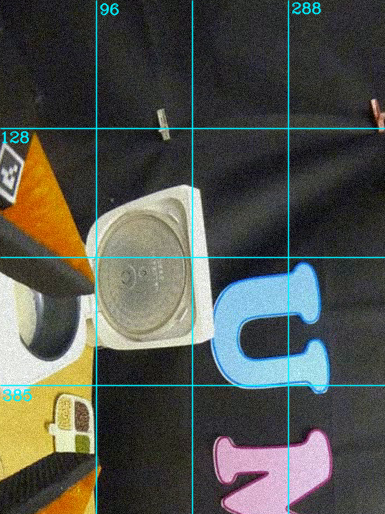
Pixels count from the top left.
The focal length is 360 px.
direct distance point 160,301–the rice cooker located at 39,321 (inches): 11
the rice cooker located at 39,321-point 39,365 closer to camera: point 39,365
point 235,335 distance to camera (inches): 33
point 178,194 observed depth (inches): 21
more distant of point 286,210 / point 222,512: point 286,210
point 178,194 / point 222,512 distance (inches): 27
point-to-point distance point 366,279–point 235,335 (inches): 16
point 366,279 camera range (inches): 31
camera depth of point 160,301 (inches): 22
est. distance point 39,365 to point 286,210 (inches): 31
